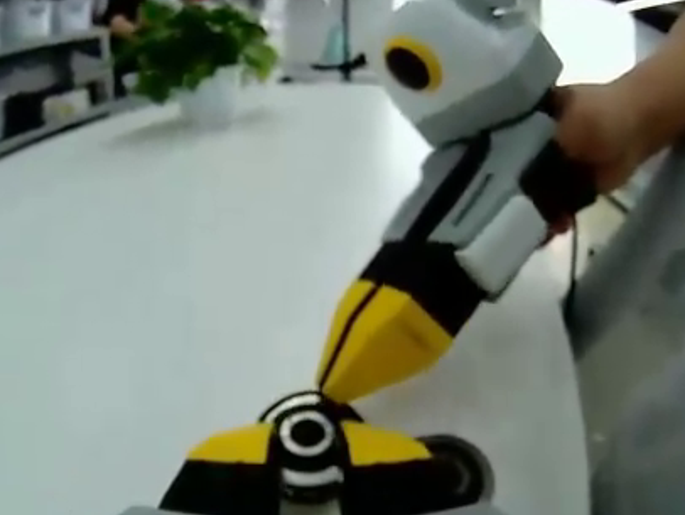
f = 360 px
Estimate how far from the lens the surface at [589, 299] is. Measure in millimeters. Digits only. 210
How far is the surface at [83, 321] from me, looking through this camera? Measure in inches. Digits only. 7.2
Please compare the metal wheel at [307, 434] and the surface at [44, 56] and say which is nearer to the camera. metal wheel at [307, 434]
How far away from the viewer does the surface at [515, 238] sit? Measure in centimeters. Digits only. 10.8
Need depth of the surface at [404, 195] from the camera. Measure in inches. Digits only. 14.6
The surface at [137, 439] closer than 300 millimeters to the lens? Yes.
